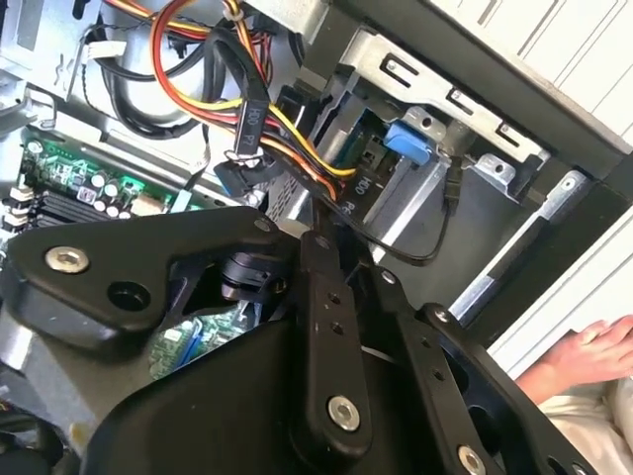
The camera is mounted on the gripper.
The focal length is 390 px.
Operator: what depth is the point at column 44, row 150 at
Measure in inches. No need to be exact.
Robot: 10
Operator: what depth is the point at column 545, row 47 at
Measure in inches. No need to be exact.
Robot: 11
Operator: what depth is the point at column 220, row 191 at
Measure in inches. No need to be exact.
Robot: 12
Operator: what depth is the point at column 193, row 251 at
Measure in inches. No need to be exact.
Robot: 3
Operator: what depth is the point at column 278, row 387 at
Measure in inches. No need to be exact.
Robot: 3
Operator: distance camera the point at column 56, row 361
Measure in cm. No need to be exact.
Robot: 6
